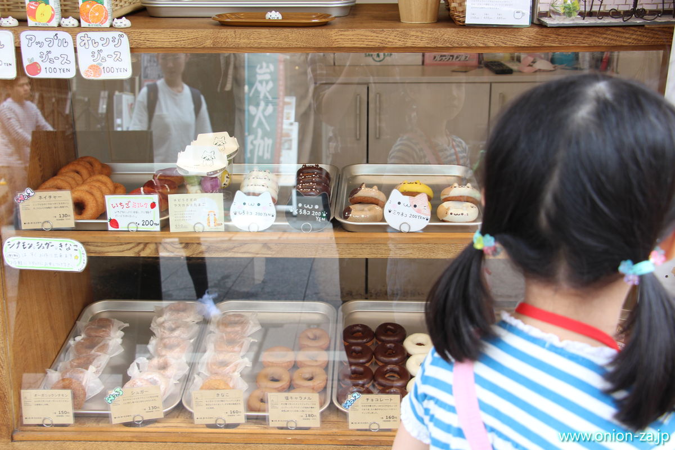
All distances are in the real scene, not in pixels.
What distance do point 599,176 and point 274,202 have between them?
94 cm

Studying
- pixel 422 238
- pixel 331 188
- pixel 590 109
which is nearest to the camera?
pixel 590 109

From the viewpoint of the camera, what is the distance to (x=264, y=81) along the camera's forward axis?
5.66ft

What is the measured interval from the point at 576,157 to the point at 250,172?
3.38ft

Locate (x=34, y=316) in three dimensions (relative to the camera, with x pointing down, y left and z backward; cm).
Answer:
(24, 80, -155)

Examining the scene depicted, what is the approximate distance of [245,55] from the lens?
5.26 feet

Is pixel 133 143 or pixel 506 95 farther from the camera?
pixel 133 143

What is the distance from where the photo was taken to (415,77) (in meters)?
1.58

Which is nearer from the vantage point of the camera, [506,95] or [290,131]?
[506,95]

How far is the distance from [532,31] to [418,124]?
1.66 ft

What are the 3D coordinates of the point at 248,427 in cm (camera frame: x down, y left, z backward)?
(50, 22, -145)

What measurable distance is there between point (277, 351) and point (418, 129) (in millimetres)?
745

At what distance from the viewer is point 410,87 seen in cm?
160

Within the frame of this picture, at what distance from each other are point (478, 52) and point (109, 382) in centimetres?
126

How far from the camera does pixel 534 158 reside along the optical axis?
651 millimetres

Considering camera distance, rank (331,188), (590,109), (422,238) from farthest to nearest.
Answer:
(331,188) → (422,238) → (590,109)

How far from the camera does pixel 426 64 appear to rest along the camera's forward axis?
149 centimetres

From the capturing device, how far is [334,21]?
1.29 m

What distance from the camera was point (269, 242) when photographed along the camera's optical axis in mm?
1339

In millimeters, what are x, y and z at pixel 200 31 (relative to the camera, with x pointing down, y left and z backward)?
(-398, 282, -1208)

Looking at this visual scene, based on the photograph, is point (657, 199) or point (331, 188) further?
point (331, 188)

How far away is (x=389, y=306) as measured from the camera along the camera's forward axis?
1.82 m

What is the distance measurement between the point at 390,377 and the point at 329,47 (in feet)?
2.84
